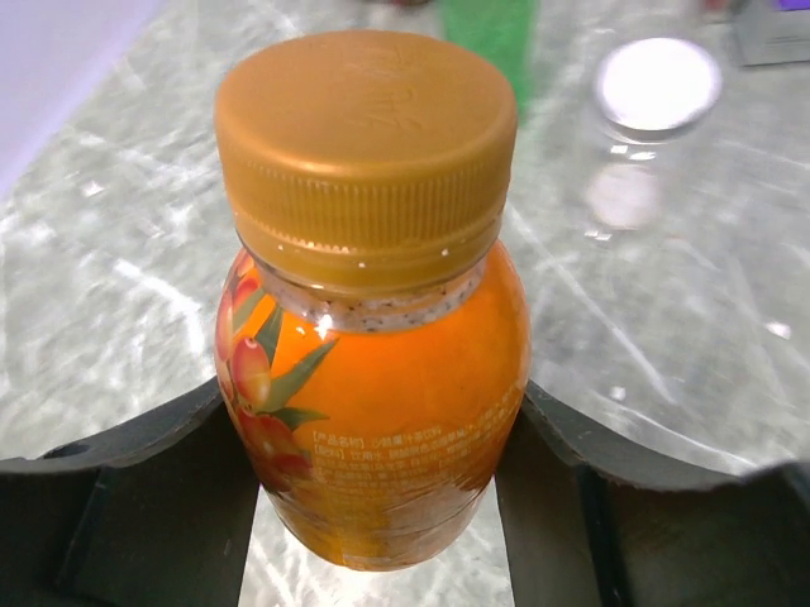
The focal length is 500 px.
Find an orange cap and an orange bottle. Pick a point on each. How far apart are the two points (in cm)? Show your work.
Orange cap: pixel (367, 142), depth ≈ 5.5 cm
Orange bottle: pixel (372, 323), depth ≈ 7.4 cm
Offset across the image ≈ 2.1 cm
Depth offset = 7.4 - 5.5 = 1.9 cm
Straight-line distance = √(offset across the image² + depth offset²) = √(2.1² + 1.9²) = 2.8 cm
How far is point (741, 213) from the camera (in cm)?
33.4
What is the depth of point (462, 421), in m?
0.084
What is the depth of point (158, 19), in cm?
51.4
